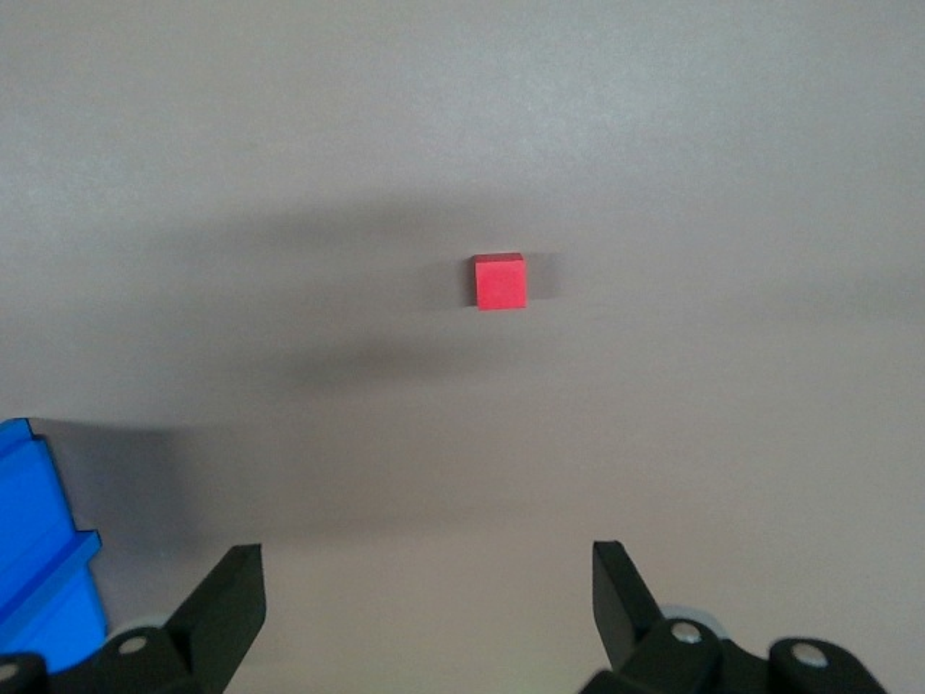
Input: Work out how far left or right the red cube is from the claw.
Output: right: 3.9 centimeters
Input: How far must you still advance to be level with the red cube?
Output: about 24.9 centimeters
